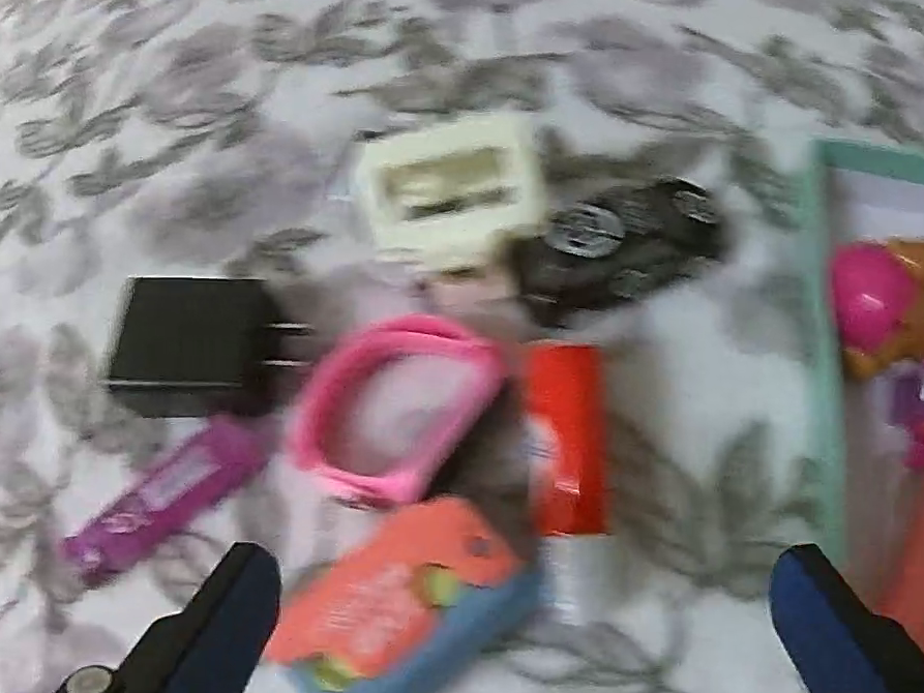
Before I do anything, I need to know how wide the red glue stick at x=571, y=451 is.
=> For the red glue stick at x=571, y=451, the width is 0.019 metres.
How far do you reckon the red glue stick at x=571, y=451 is from the black charger at x=194, y=348?
=> A string stretched from the red glue stick at x=571, y=451 to the black charger would measure 0.116 metres.
How wide should I open the fingers to get around the cream sharpener?
=> To fit around the cream sharpener, the fingers should spread 0.054 metres.
What is the distance between the purple stick at x=162, y=503 and the tray at x=820, y=389, measured point to point?
=> Taking depth into account, the purple stick at x=162, y=503 and the tray are 0.203 metres apart.
Quick check: how far is the black toy car at x=623, y=249 from the cream sharpener at x=447, y=192?
=> The black toy car and the cream sharpener are 0.053 metres apart.
The red glue stick at x=571, y=451 — how long is it?
=> The longest side of the red glue stick at x=571, y=451 is approximately 0.074 metres.
